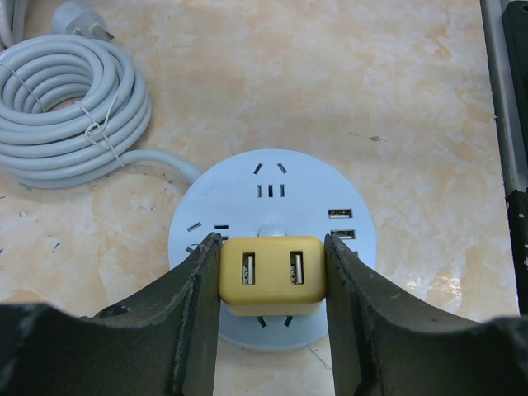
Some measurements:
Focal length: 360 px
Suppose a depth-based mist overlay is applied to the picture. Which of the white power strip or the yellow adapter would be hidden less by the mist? the yellow adapter
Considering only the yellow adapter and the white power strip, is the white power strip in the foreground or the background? the background
